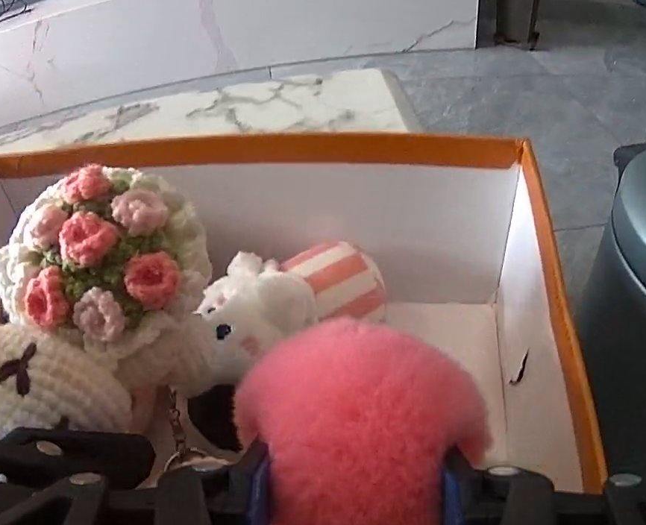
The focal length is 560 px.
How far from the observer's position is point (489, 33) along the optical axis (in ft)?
5.283

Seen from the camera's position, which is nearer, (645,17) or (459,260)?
(459,260)

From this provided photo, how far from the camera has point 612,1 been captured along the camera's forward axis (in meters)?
1.731

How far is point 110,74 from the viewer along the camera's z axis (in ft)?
4.785

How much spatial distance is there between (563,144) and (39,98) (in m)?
1.429

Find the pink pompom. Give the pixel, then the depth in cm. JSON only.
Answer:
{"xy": [360, 451], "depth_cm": 10.3}

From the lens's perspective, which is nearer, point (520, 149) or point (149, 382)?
point (149, 382)

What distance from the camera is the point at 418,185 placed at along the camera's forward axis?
260 mm

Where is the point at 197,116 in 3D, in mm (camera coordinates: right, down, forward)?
(-120, -140, 512)

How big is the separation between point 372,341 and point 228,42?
4.938 feet

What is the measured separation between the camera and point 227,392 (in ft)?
0.713

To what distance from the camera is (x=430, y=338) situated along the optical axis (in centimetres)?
29.8

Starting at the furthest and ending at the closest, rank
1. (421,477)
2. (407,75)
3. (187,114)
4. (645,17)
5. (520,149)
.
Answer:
(645,17)
(407,75)
(187,114)
(520,149)
(421,477)

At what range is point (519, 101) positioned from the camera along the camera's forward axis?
52.09 inches

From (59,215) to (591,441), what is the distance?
0.546 feet

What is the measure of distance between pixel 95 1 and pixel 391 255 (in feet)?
4.639

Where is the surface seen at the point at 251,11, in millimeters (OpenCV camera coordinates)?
(-201, -684, 1407)

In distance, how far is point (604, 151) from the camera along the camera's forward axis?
1.149 metres
